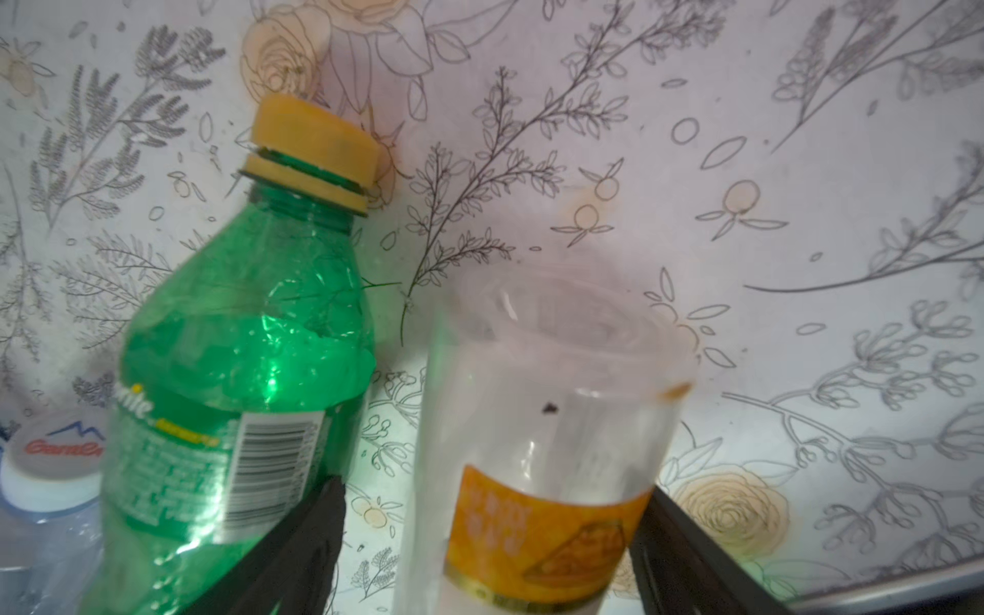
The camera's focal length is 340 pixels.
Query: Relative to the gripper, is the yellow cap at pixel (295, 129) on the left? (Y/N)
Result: Y
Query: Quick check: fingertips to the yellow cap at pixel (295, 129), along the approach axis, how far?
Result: Around 3.2 cm to go.
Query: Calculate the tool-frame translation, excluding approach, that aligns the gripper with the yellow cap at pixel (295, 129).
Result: The gripper should go 4.9 cm left and 8.5 cm up.
